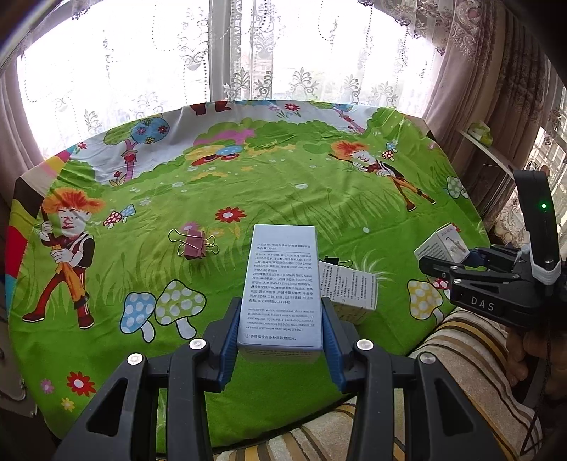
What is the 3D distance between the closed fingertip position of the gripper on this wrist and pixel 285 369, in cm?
8.8

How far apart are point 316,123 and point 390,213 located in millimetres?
348

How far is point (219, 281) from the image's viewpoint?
8.95 inches

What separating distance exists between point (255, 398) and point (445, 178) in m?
0.54

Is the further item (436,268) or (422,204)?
(422,204)

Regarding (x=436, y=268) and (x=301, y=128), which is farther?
(x=301, y=128)

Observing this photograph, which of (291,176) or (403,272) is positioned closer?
(403,272)

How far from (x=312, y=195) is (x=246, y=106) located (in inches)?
14.31

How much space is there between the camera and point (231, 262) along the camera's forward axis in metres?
0.24

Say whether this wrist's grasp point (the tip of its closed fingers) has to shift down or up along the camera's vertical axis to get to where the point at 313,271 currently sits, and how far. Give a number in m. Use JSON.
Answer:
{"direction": "up", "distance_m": 0.020}

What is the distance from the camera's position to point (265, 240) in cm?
13.5

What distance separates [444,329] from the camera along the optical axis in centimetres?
17.3

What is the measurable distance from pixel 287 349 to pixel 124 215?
0.33m

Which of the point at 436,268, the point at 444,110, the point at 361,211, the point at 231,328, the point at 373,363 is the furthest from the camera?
the point at 444,110

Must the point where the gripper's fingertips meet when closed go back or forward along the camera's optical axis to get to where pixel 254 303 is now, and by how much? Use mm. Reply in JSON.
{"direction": "back", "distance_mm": 22}

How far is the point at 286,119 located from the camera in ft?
1.65

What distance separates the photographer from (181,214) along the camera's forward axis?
288 mm

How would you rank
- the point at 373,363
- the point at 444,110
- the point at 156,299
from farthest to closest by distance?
1. the point at 444,110
2. the point at 156,299
3. the point at 373,363

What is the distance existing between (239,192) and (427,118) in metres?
1.00

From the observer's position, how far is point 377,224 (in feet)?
0.99

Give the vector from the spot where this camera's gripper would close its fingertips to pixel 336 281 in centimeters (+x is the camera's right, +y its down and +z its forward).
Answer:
(5.2, -0.2, 6.1)

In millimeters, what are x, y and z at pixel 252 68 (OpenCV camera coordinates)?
(-78, -501, 467)

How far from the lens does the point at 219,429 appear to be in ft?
0.43

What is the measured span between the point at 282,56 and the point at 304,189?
1.588ft

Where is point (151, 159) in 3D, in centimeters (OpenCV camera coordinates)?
(-28.2, -19.0, 39.3)

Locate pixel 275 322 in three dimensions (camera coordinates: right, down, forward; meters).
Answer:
(-0.002, 0.037, 0.101)

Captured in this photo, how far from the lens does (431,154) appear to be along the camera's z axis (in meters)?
0.39
